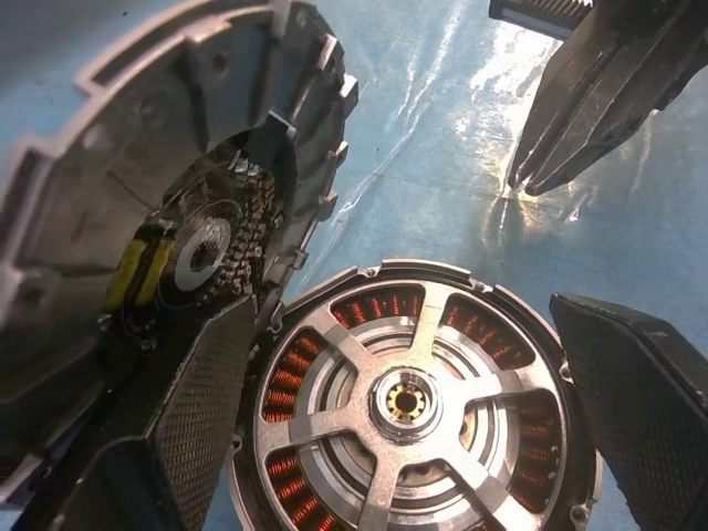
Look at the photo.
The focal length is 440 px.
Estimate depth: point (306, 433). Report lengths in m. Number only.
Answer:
0.110
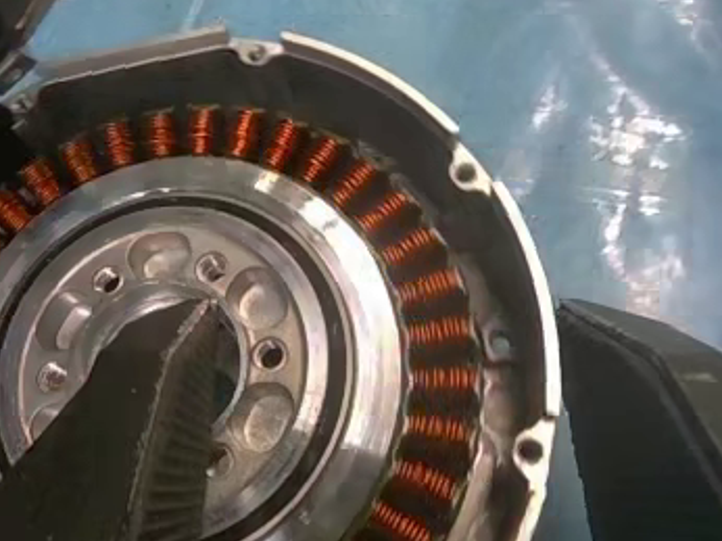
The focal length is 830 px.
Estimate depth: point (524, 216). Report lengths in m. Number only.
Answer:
0.130
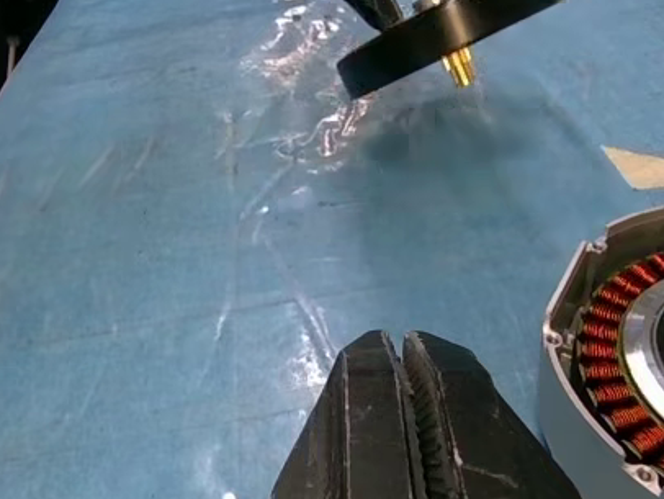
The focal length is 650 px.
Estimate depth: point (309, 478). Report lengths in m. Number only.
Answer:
0.067
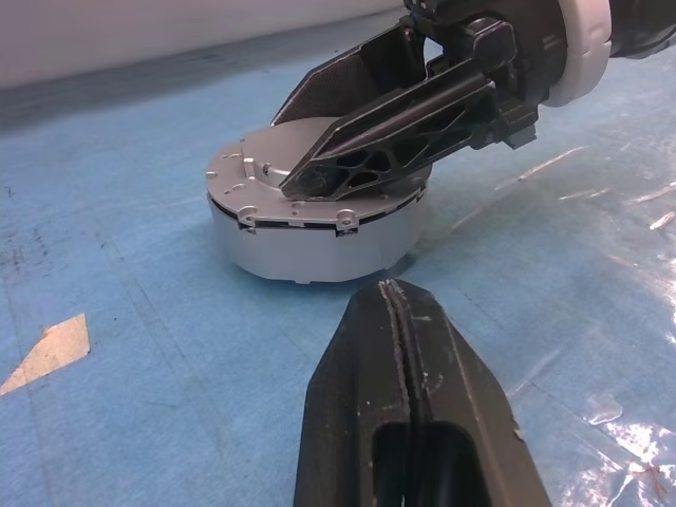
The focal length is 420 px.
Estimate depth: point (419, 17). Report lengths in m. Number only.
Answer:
0.149
